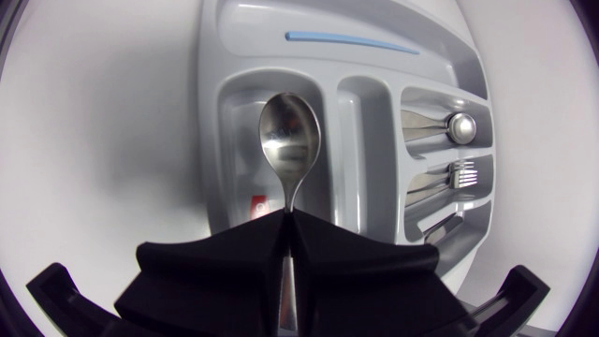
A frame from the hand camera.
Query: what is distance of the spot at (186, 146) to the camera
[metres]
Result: Estimated at 0.124 m.
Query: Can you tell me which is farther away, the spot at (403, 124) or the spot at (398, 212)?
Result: That's the spot at (403, 124).
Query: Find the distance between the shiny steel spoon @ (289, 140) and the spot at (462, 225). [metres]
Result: Looks like 0.315 m.
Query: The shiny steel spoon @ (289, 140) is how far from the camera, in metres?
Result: Around 0.098 m.
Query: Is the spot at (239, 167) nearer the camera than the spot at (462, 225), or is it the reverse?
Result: The nearer one is the spot at (239, 167).
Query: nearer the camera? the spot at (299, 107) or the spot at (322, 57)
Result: It's the spot at (299, 107).
